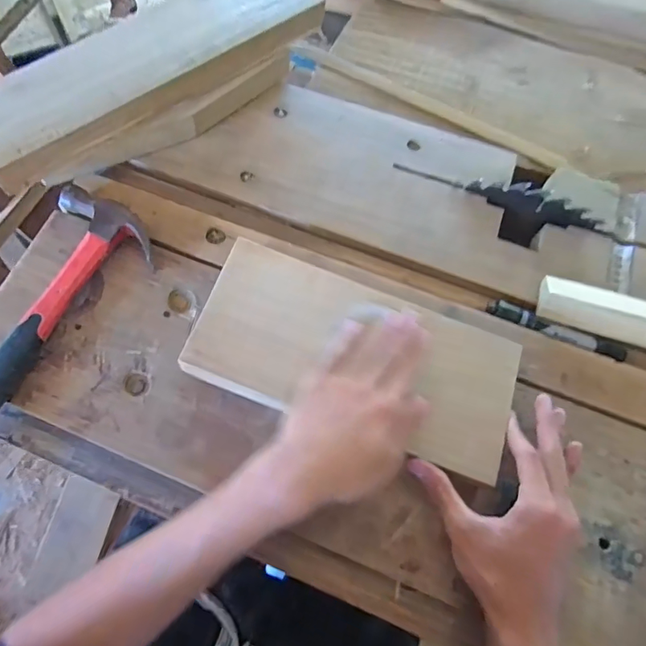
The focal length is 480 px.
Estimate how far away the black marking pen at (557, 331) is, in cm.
48.1
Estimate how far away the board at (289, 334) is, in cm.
42.1
